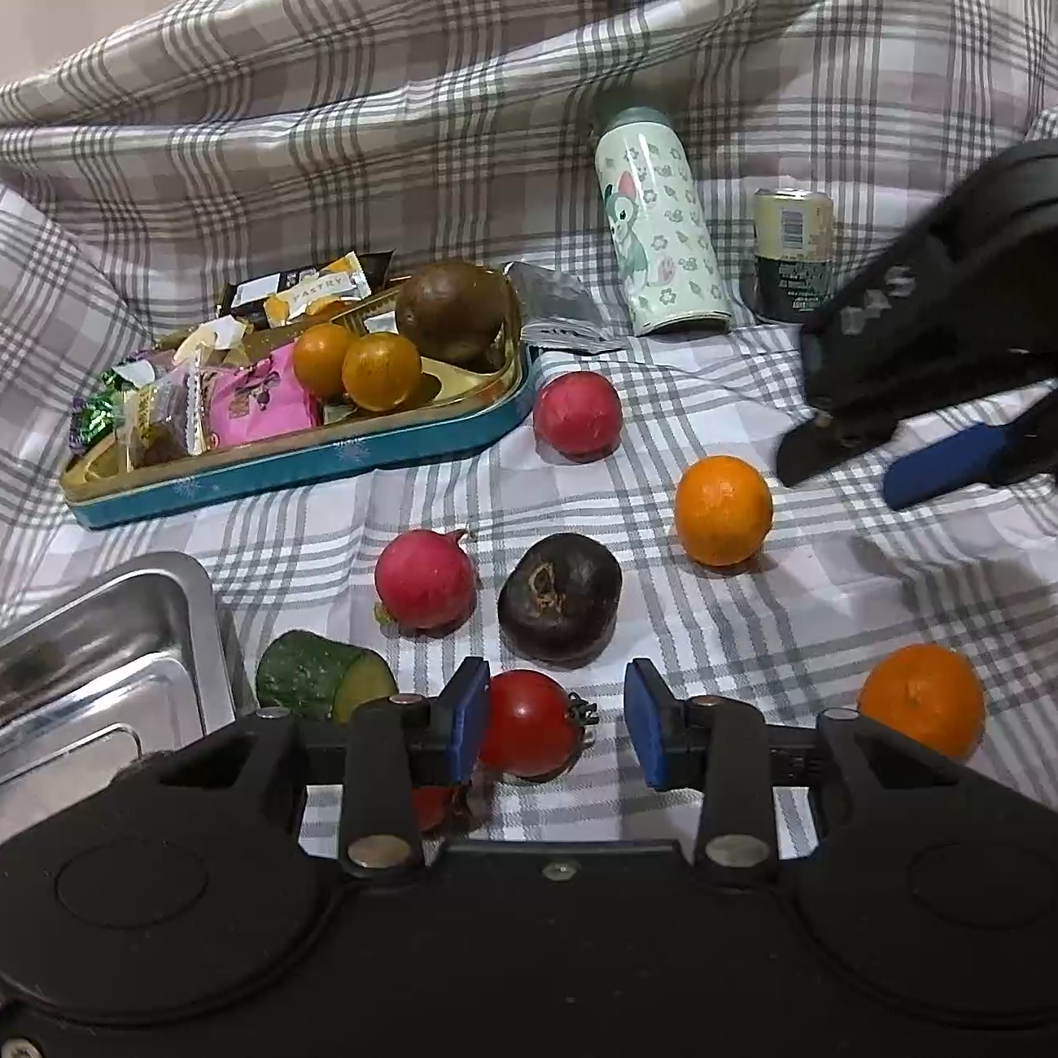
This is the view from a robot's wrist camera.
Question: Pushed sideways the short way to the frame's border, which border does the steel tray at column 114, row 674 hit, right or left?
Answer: Left

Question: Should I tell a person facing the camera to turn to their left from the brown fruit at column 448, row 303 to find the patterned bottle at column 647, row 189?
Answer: Yes

